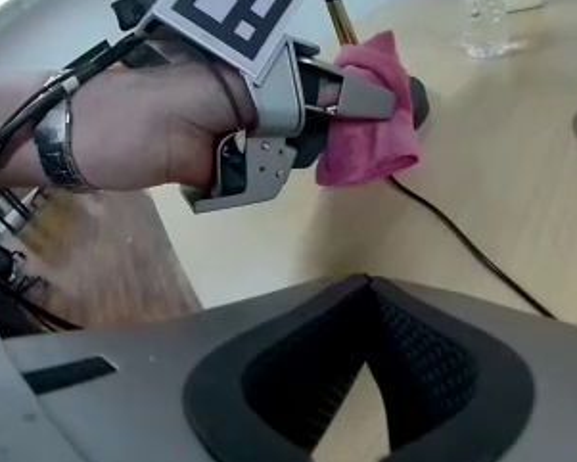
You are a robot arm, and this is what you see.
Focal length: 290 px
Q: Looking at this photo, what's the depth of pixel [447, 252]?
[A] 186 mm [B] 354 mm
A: A
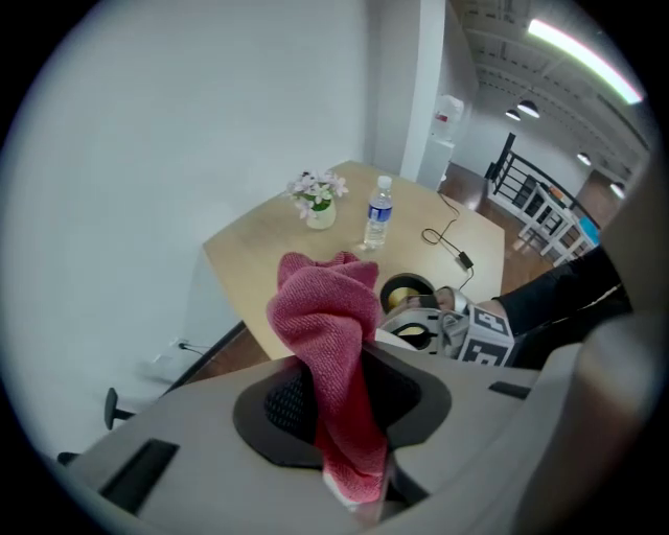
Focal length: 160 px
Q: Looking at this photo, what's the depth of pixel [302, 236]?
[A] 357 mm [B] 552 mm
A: B
